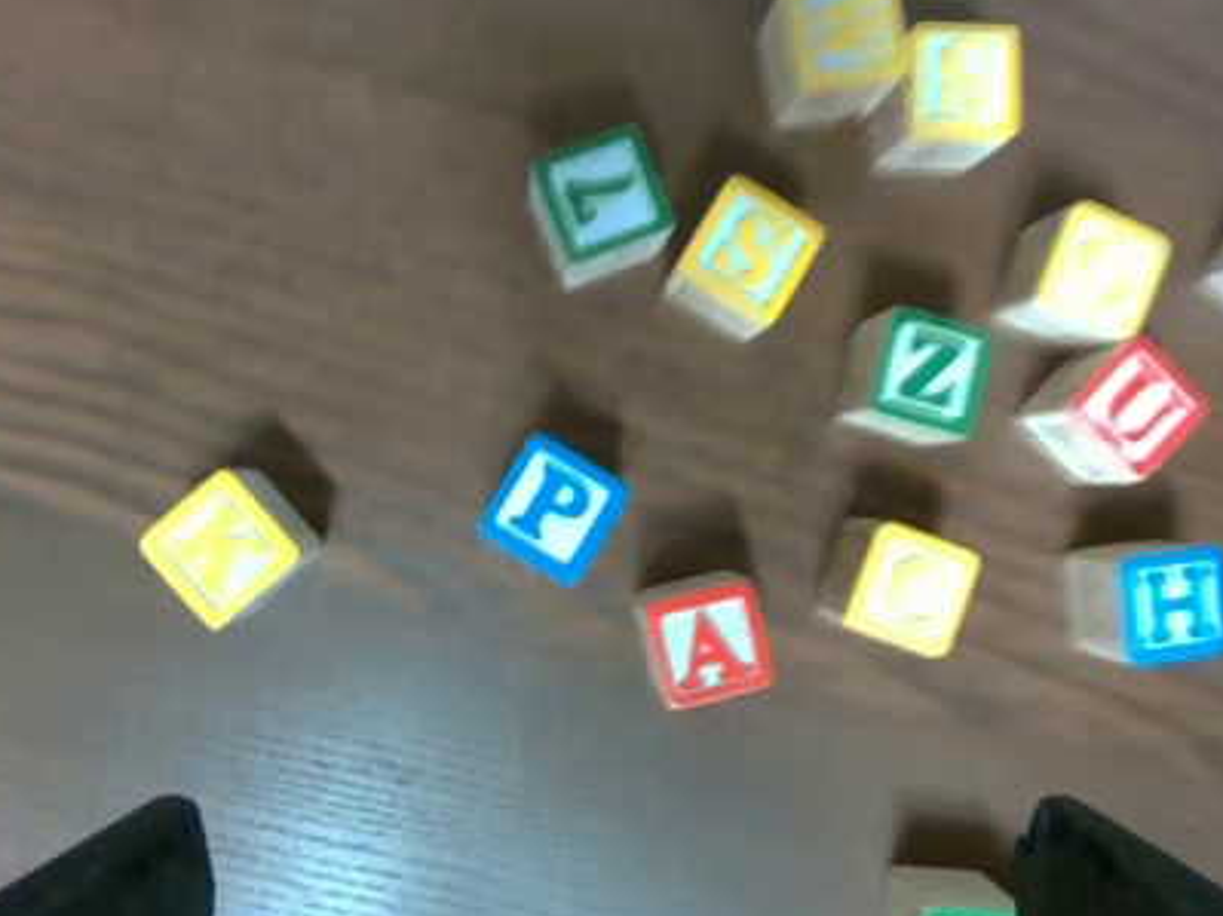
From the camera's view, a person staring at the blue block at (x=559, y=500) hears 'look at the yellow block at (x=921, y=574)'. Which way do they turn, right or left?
Right.
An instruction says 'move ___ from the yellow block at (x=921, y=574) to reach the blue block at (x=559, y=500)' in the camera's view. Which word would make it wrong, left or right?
Right.
